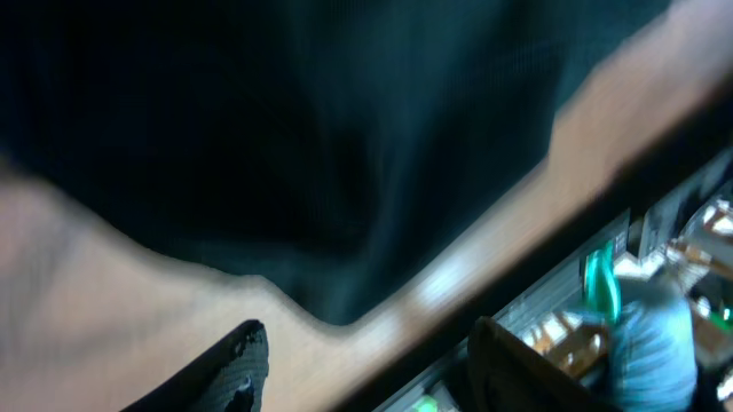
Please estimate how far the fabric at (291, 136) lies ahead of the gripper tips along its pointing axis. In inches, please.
1.1 inches
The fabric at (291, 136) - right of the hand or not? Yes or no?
no
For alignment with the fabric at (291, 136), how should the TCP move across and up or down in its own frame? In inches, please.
left by 0.8 inches; up by 1.8 inches
